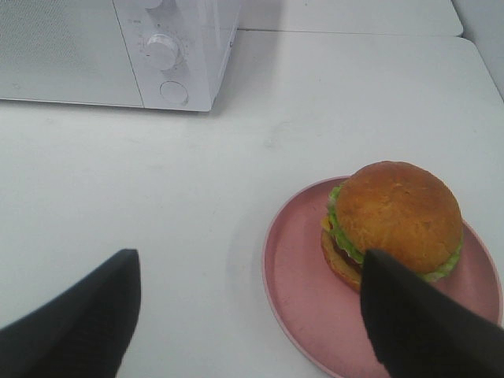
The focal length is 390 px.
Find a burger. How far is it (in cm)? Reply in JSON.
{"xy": [394, 216], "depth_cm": 29.6}
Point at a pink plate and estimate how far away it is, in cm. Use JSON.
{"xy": [299, 292], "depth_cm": 36.3}
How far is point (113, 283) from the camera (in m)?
0.10
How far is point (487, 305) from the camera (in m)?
0.34
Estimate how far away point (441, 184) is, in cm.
31.4
